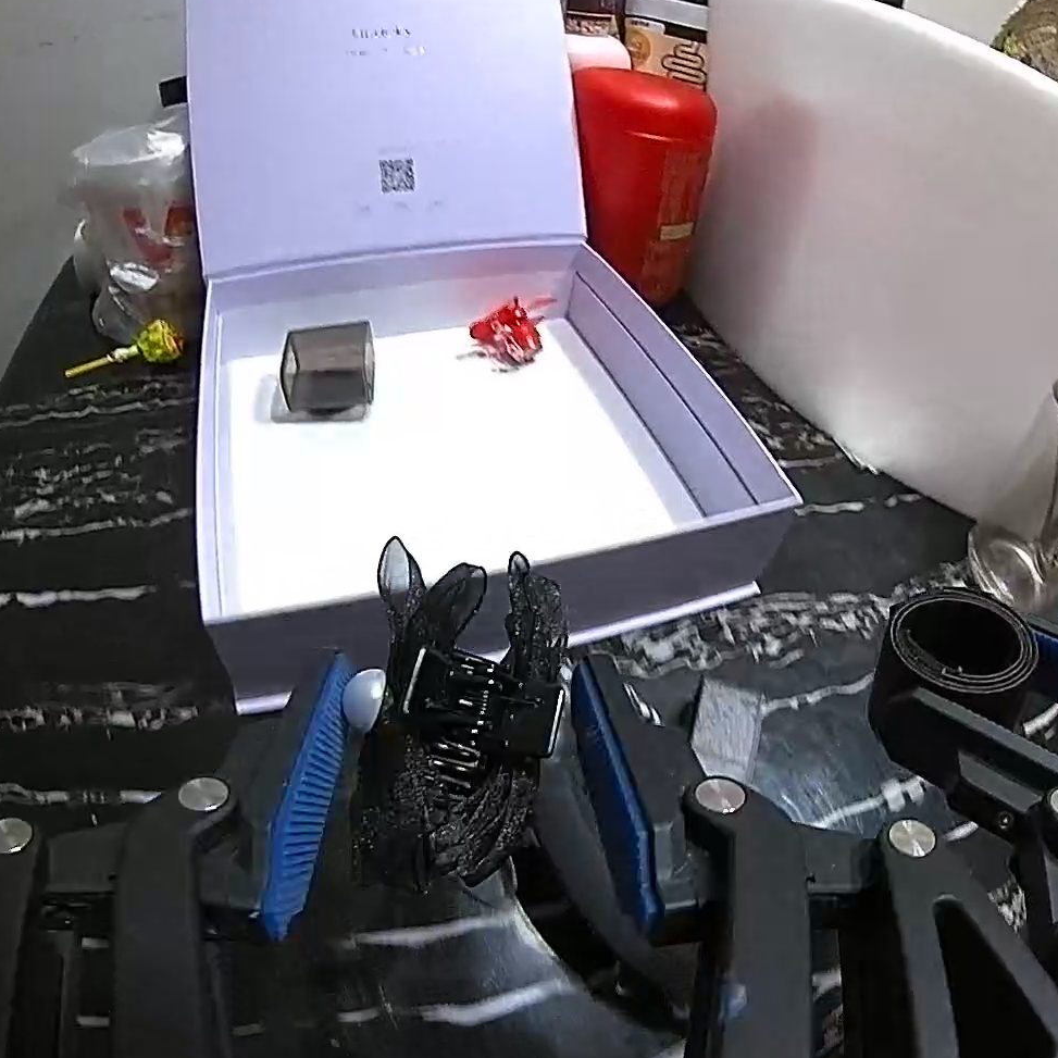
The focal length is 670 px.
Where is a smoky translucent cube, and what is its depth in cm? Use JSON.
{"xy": [330, 370], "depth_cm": 32.0}
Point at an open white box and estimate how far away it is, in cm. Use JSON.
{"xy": [719, 468], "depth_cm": 28.6}
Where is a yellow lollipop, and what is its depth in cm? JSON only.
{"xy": [137, 348], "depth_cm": 36.6}
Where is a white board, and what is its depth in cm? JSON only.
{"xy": [925, 239], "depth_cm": 25.6}
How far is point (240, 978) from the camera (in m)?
0.163
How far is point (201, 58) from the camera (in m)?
0.293
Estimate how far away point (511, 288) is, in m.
0.388
